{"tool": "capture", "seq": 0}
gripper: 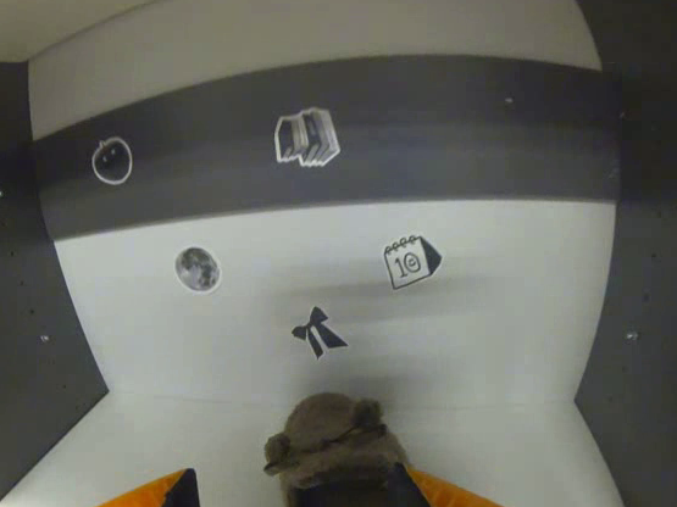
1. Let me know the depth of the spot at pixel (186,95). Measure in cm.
26.8 cm
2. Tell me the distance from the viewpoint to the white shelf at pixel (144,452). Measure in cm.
26.5 cm
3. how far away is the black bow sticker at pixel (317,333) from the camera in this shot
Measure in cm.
30.8 cm
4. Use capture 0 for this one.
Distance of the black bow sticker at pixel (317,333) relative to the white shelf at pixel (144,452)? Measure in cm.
19.7 cm
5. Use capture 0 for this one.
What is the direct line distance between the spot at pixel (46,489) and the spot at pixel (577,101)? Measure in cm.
55.1 cm
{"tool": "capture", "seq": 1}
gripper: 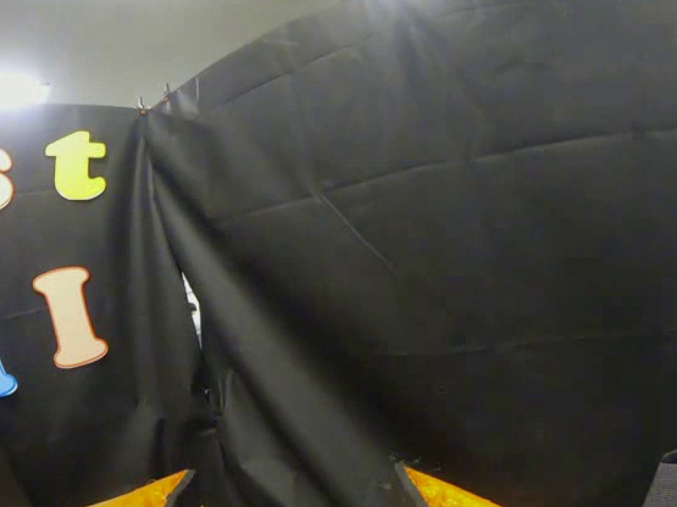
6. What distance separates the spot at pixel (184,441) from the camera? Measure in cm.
93.4 cm
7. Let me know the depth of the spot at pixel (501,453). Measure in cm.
55.0 cm
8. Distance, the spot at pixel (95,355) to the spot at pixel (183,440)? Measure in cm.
38.4 cm
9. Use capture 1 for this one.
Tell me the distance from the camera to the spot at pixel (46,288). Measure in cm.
83.7 cm
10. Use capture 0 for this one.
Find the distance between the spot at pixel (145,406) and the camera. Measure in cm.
33.7 cm
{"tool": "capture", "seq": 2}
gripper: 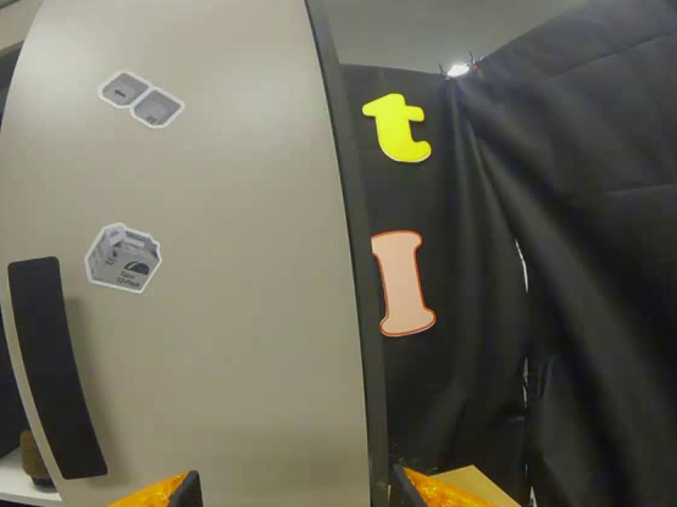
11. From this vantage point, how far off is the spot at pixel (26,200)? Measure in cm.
21.4 cm
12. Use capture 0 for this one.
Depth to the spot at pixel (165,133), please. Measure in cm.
27.7 cm
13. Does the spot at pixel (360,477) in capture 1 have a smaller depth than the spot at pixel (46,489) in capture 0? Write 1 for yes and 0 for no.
0
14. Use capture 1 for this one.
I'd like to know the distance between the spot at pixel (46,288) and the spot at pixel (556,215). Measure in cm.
116.6 cm
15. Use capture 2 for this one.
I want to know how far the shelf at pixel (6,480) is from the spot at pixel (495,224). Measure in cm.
124.2 cm
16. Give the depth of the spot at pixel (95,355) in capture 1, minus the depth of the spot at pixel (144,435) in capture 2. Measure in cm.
66.6 cm
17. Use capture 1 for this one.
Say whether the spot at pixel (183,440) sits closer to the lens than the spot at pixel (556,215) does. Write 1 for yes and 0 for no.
0
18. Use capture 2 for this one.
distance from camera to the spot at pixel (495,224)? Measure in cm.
106.5 cm
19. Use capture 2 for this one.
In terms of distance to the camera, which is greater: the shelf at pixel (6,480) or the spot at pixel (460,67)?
the spot at pixel (460,67)
